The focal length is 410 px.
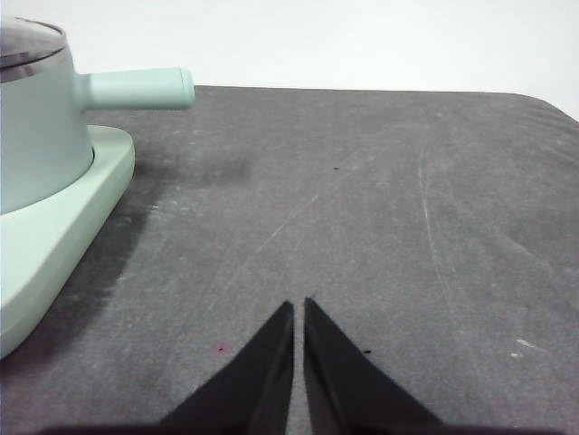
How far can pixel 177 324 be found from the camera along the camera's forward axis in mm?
264

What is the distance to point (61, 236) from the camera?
0.814 ft

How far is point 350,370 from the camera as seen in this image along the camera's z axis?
82 millimetres

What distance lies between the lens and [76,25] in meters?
0.63

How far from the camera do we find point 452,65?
66.8 cm

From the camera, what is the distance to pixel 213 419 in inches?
2.66

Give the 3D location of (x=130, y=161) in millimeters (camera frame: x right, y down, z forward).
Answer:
(-143, -47, 353)

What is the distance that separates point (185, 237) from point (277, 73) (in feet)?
1.39

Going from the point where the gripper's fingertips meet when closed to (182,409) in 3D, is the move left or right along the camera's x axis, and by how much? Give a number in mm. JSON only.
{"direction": "left", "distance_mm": 21}

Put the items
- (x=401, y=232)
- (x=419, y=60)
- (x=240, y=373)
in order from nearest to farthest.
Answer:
1. (x=240, y=373)
2. (x=401, y=232)
3. (x=419, y=60)

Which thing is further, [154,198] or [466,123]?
[466,123]

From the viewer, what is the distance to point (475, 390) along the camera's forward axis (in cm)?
23.3

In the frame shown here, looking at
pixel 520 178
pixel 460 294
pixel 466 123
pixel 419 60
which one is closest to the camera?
pixel 460 294

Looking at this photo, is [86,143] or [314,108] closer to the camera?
[86,143]

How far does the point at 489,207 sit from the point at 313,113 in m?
0.30

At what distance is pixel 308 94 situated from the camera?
2.199 feet

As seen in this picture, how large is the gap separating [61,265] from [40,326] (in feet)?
0.15

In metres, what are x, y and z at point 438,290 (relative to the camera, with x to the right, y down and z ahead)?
(0.103, 0.054, 0.299)

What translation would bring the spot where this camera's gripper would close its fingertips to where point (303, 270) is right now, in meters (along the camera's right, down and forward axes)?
(0.004, 0.012, 0.189)

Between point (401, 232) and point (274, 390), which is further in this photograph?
point (401, 232)

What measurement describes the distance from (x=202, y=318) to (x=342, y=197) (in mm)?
193

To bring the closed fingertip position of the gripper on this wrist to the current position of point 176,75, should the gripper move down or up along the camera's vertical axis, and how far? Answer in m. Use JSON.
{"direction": "up", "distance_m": 0.135}

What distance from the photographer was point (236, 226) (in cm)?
35.6

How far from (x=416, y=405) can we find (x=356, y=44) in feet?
2.16

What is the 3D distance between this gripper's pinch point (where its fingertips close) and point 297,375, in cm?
12.9

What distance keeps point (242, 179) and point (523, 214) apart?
0.28 meters

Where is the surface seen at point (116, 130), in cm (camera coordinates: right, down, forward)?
(-16.5, -7.9, 37.5)
